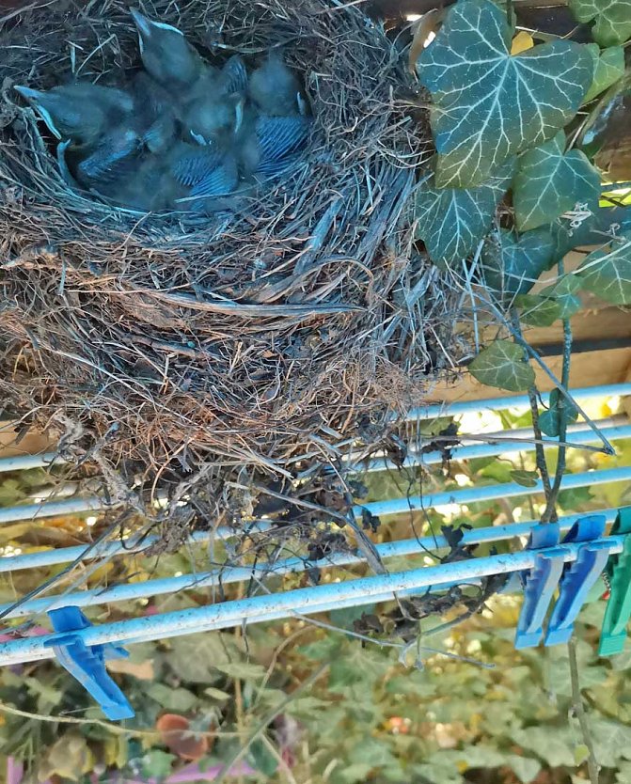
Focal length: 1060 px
The estimate for the length of the clothespin clip located at (578, 575) is 64 millimetres.
Seen from the camera, the ivy stem located at (561, 421) lies at a depth of 550 millimetres.
